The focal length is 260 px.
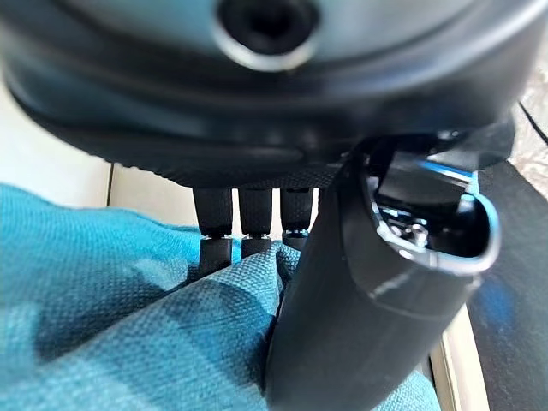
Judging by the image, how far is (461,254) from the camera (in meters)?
0.063

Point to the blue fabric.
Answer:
(129, 308)

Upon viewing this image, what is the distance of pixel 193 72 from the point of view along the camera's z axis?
0.163 feet

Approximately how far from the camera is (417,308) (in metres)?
0.062

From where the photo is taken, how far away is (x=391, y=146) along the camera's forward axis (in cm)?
6.6

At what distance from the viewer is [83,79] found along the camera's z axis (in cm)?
5.0

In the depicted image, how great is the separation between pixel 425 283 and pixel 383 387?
0.152 feet

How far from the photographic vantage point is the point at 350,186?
6.8cm

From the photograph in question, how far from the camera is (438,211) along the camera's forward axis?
7.1 cm

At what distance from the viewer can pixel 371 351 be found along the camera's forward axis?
0.238ft

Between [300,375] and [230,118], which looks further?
[300,375]

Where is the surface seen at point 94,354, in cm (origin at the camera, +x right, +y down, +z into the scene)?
(-5.5, 3.9, 7.4)

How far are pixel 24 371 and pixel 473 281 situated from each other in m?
0.113

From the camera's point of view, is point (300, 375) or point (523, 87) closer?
point (523, 87)

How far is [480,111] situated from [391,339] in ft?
0.191

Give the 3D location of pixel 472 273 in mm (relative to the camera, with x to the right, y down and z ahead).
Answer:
(41, 13, 58)

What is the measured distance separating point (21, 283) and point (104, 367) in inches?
2.02
